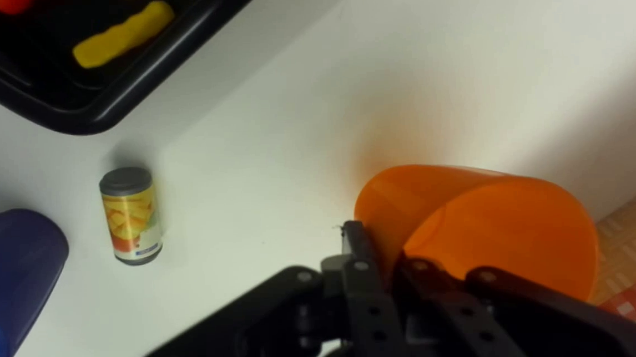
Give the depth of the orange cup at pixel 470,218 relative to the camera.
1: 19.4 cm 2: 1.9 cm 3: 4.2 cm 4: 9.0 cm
1: 19.4 cm

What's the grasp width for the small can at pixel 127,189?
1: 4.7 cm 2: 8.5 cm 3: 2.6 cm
3: 2.6 cm

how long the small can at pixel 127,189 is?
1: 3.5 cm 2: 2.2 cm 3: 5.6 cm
3: 5.6 cm

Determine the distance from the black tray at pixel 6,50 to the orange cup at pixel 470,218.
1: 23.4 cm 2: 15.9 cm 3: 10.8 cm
1: 23.4 cm

